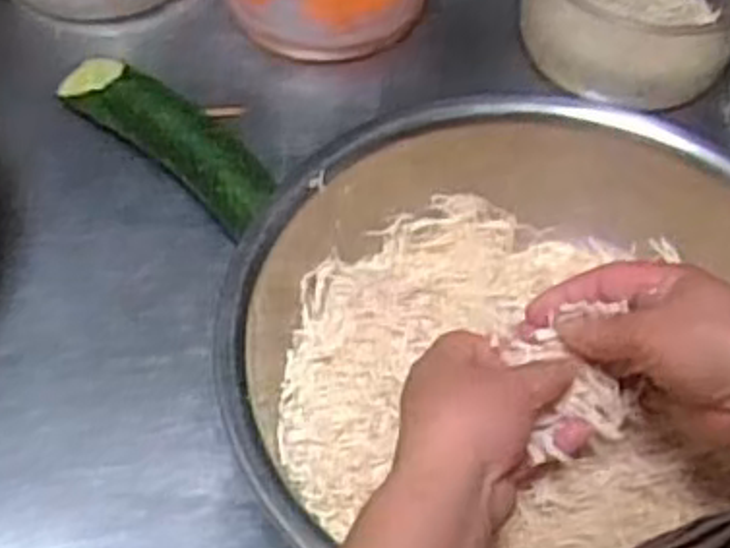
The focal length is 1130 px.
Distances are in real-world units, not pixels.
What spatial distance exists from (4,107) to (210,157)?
0.198 metres

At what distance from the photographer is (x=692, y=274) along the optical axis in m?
0.530

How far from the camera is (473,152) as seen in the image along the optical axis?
68.5 cm

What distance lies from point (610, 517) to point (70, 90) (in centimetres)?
47.3

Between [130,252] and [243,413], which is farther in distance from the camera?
[130,252]

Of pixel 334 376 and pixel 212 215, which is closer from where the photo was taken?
pixel 334 376

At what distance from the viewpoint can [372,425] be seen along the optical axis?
0.625 meters

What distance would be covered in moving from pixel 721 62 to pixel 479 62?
0.186 meters

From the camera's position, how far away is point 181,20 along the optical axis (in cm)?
87.3

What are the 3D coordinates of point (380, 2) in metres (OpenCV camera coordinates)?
(0.012, -0.202, 0.831)

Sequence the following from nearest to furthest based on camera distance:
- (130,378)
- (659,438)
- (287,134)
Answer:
1. (659,438)
2. (130,378)
3. (287,134)

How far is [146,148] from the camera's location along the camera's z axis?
2.491ft

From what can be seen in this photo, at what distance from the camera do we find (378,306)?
2.179 feet

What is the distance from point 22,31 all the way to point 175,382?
336 mm

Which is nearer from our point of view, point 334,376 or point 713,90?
point 334,376

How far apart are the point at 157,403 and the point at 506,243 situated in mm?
240

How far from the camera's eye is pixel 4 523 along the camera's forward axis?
626mm

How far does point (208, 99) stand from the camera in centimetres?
81.9

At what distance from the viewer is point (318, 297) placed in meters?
0.666

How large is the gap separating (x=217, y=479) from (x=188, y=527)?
0.099 ft

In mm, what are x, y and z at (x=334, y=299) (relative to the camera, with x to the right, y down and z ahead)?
(-18, 15, 666)

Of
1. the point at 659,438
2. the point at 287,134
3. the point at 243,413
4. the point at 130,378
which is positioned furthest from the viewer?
the point at 287,134

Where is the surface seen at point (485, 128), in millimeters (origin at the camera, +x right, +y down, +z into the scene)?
(72, -87, 676)
